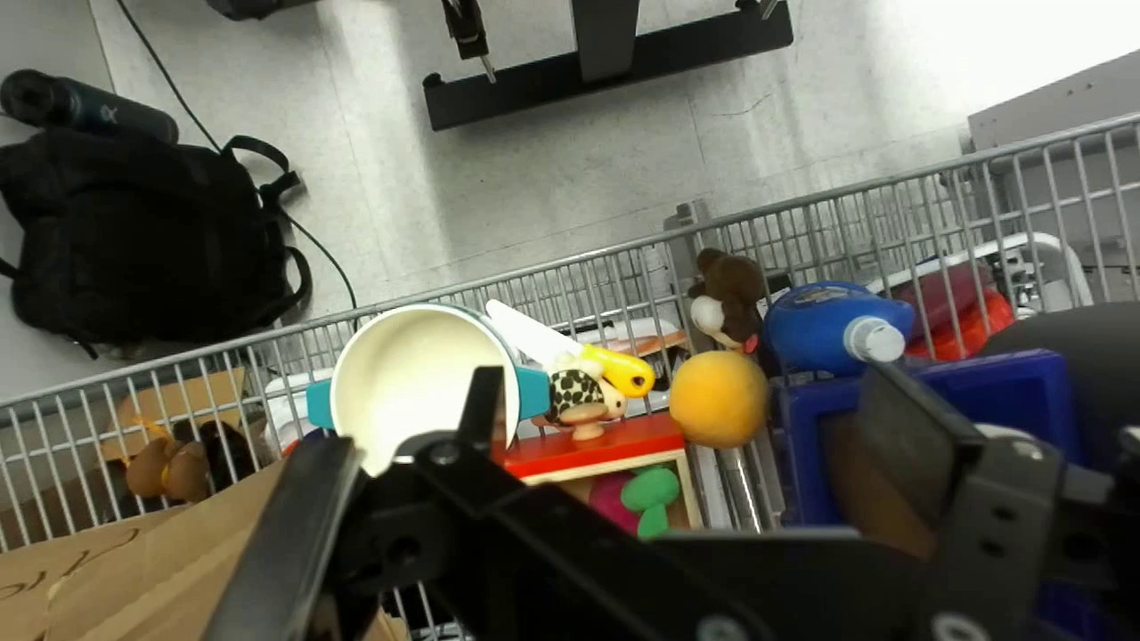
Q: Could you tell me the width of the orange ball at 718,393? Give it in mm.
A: 61 mm
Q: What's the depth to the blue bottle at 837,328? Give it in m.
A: 0.365 m
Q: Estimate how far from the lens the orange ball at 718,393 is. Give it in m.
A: 0.410 m
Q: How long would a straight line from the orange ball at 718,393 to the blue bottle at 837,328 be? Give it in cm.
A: 8.3 cm
